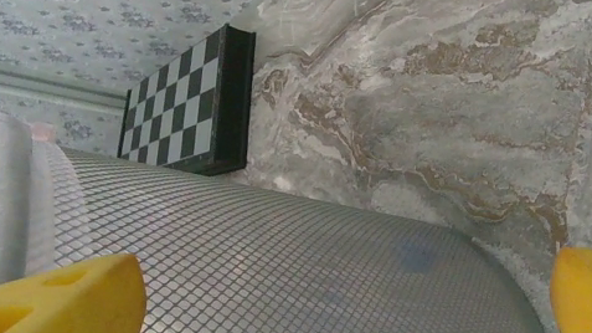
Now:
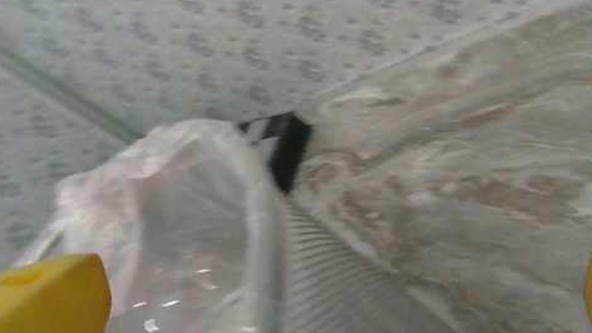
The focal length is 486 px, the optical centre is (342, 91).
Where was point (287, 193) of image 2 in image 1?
[245, 112]
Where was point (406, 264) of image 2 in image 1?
[372, 158]
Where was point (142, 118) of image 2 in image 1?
[89, 75]
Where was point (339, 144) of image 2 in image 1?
[283, 46]
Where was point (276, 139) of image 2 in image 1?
[217, 60]
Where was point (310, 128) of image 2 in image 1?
[255, 35]
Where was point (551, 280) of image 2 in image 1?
[518, 142]
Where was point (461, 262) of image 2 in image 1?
[424, 144]
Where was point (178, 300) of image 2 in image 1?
hidden
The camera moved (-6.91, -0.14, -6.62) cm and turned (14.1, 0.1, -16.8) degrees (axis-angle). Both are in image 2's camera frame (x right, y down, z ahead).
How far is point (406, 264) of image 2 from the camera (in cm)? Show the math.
In image 1: (372, 158)
Lens distortion: small
With the camera's turn undone = (372, 158) rotated by (-14.1, -0.1, 16.8) degrees = (333, 291)
Disparity in x = 333 − 406 = -73 px
Pixels from centre = 333 − 342 = -9 px
Depth = (focal length × move right − pixels from centre × move ahead) / disparity = (486 × (-6.91) − (-9) × (-6.62)) / (-73) = (-3358.26 − 59.58) / (-73) = -3417.84 / (-73) = 46.8 cm
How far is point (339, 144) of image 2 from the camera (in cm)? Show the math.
In image 1: (283, 46)
Lens distortion: small
With the camera's turn undone = (283, 46) rotated by (-14.1, -0.1, 16.8) degrees = (280, 149)
Disparity in x = 280 − 339 = -59 px
Pixels from centre = 280 − 342 = -62 px
Depth = (focal length × move right − pixels from centre × move ahead) / disparity = (486 × (-6.91) − (-62) × (-6.62)) / (-59) = (-3358.26 − 410.44) / (-59) = -3768.7 / (-59) = 63.9 cm
